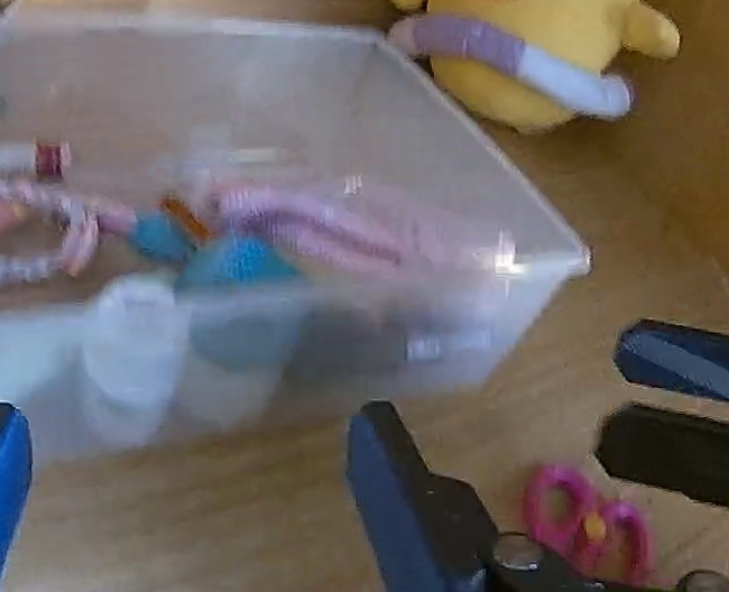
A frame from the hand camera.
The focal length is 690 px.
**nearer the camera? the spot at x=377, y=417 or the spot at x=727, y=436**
the spot at x=377, y=417

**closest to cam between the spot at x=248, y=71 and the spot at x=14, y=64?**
the spot at x=14, y=64

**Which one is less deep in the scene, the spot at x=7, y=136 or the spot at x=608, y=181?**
the spot at x=7, y=136

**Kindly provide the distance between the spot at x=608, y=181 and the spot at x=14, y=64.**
~15.6 in

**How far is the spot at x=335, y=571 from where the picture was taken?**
~8.0 in

